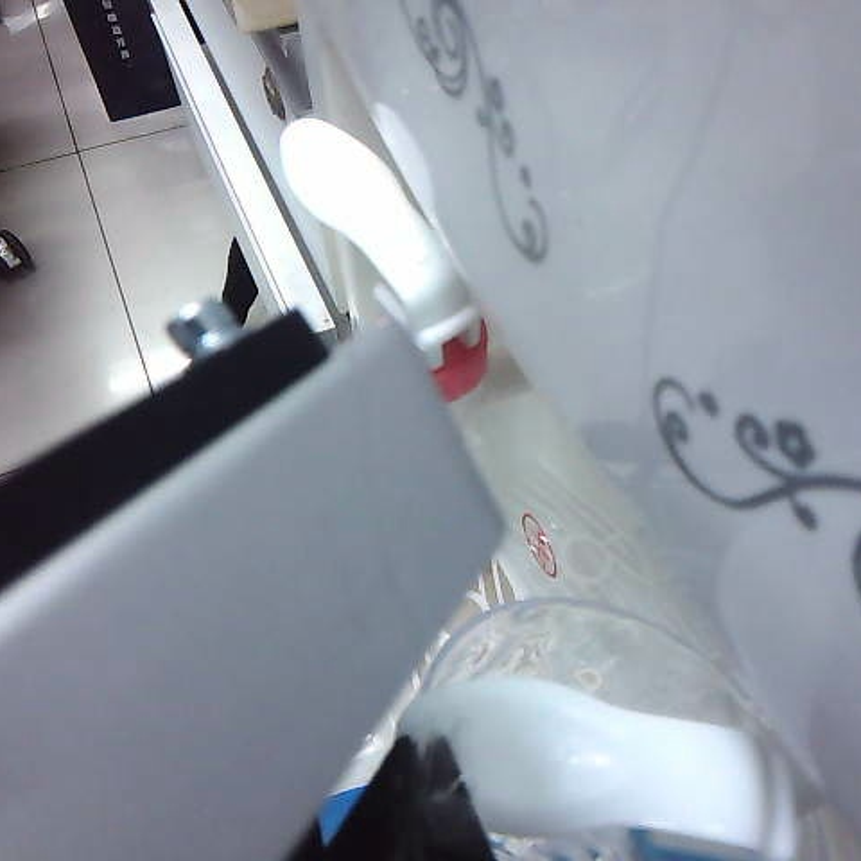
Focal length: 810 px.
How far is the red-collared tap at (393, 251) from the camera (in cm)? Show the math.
Real span ≈ 6.5 cm
Edge pixels: (297, 120), (483, 373)
Apparent span = √((483 - 297)² + (373 - 120)²) = 314 px
Distance = focal length · real span / apparent span = 810 · 6.5 / 314 = 16.8 cm
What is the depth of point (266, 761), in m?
0.045
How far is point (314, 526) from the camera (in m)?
0.054
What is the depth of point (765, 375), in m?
0.072
